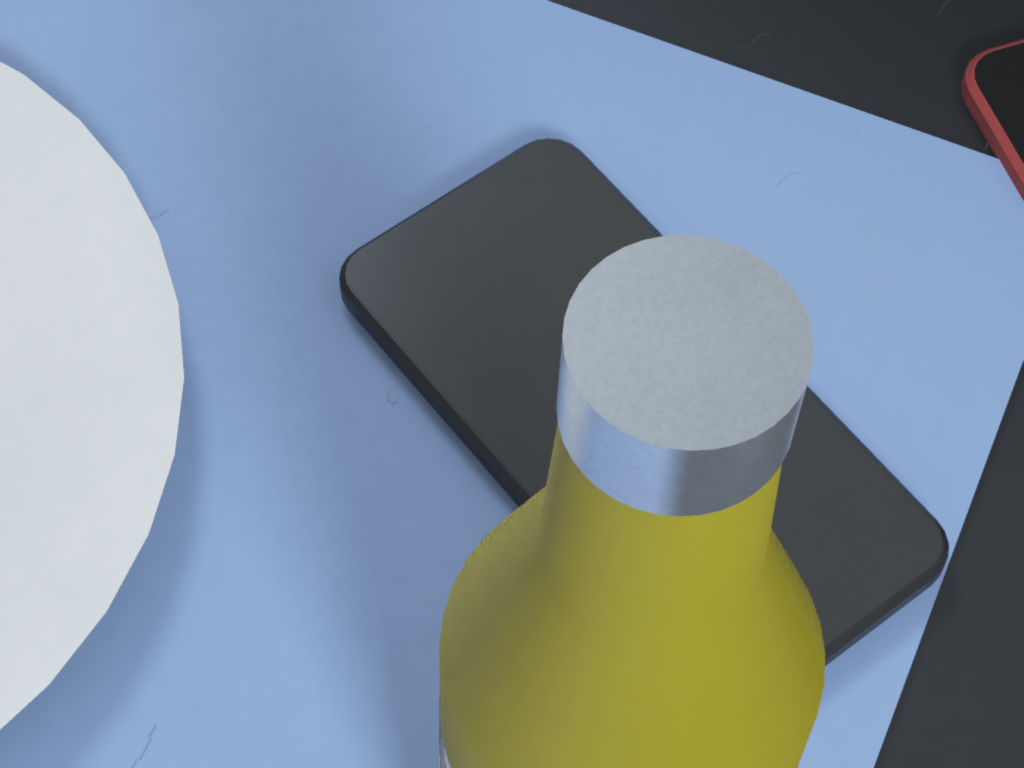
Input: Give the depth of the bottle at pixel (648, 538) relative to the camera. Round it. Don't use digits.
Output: twenty-eight centimetres
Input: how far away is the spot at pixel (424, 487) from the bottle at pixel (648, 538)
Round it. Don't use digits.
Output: twenty-four centimetres
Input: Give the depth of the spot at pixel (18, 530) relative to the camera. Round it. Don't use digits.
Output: fifty centimetres
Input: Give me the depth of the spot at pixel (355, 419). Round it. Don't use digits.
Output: fifty-two centimetres
